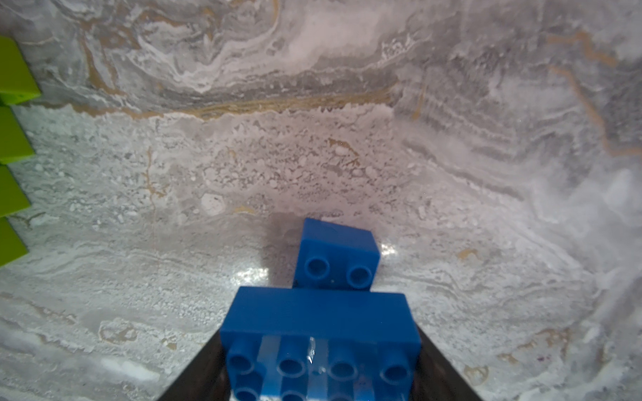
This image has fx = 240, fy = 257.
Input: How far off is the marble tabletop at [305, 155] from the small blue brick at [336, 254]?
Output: 40 mm
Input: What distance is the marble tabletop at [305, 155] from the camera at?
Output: 101 mm
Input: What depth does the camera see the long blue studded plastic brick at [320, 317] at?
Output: 81 mm
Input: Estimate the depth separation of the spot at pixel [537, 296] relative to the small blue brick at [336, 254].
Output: 30 mm
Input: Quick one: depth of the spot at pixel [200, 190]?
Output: 105 mm
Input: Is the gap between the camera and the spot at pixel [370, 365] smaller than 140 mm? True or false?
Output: True
